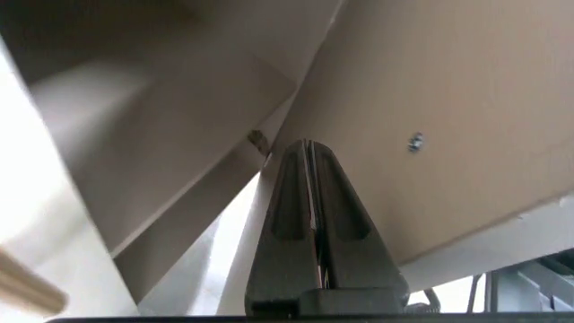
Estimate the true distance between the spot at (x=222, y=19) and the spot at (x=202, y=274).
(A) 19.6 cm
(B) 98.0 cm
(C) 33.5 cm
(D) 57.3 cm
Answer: (D)
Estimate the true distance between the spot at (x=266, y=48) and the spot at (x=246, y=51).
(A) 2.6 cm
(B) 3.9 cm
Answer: (B)
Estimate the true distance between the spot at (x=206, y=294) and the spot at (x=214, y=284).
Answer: 2.9 cm
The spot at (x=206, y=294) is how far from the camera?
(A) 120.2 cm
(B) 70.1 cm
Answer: (B)
